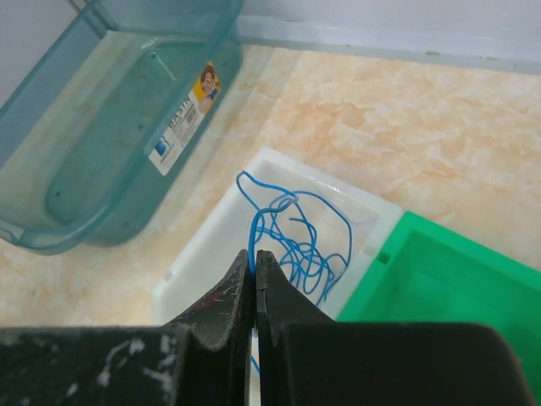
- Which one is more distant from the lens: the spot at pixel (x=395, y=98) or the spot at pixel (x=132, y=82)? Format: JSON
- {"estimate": "spot at pixel (x=132, y=82)"}
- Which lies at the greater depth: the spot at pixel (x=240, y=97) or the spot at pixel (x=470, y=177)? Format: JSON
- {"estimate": "spot at pixel (x=240, y=97)"}
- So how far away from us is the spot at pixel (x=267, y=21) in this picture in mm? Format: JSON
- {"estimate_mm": 481}
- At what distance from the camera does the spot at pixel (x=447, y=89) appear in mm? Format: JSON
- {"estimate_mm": 359}
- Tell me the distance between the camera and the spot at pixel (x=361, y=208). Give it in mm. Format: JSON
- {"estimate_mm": 250}
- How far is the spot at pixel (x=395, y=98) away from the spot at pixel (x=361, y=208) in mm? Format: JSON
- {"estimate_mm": 176}
